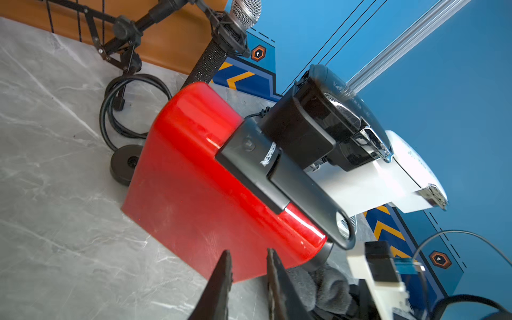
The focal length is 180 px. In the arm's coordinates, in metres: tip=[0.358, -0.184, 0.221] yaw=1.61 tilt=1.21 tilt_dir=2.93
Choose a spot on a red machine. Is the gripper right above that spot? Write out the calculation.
Red machine: pixel (219, 194)
Spot straight below the gripper: (160, 287)
Offset right in the image ≈ -0.002 m
Offset up in the image ≈ 0.055 m
Image right, in the arm's axes = (cos(yaw), sin(yaw)) = (cos(1.61), sin(1.61)) = (-0.039, 0.999)
Image up, in the arm's axes = (-sin(yaw), cos(yaw)) = (-0.999, -0.039)
Move = offset right · image right + offset up · image up = -0.002 · (-0.039, 0.999) + 0.055 · (-0.999, -0.039) = (-0.055, -0.004) m
New position = tip + move = (0.358, -0.184) + (-0.055, -0.004) = (0.303, -0.188) m
Length of the move = √((-0.055)² + (-0.004)²) = 0.055 m
Lined up (within 0.02 m)? 0.055 ≥ 0.02, so no
